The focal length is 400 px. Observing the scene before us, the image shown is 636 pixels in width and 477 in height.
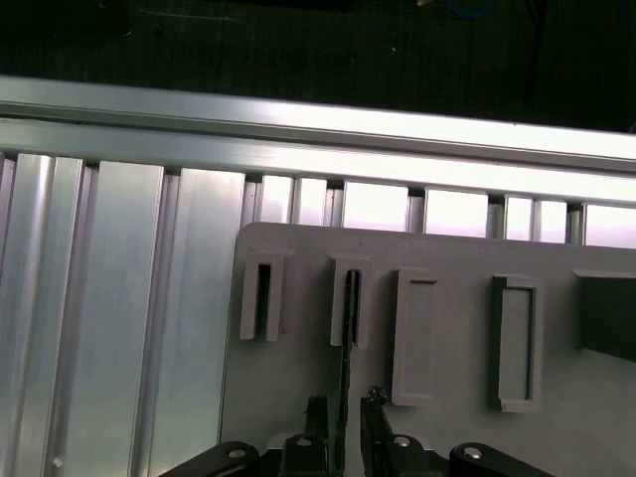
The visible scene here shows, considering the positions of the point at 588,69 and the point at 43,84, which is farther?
the point at 588,69

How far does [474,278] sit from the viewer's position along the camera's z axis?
18.2 cm

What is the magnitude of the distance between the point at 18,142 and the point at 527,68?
118.6cm

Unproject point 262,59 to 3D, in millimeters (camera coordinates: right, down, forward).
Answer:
(-139, -477, 1012)

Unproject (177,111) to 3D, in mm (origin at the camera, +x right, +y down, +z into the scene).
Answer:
(-67, -64, 189)

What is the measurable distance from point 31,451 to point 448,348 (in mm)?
199

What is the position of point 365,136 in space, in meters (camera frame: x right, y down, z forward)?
(0.024, -0.052, 0.191)

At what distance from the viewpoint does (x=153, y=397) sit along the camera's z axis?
183mm

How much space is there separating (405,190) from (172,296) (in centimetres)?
12.2

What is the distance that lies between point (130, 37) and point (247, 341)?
1.102 meters

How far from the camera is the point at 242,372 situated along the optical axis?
7.07 inches

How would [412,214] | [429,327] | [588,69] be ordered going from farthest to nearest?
[588,69]
[412,214]
[429,327]

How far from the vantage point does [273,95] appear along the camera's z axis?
100.6cm

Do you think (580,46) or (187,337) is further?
(580,46)

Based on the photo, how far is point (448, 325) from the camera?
18.1 centimetres

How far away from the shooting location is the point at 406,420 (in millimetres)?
178

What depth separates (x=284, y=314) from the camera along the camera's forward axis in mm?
180

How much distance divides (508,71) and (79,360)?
3.861 ft

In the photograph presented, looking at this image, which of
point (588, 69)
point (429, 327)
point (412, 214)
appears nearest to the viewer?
point (429, 327)

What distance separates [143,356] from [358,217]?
0.121 metres

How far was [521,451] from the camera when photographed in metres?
0.179

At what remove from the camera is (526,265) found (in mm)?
184

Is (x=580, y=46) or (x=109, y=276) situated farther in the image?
(x=580, y=46)
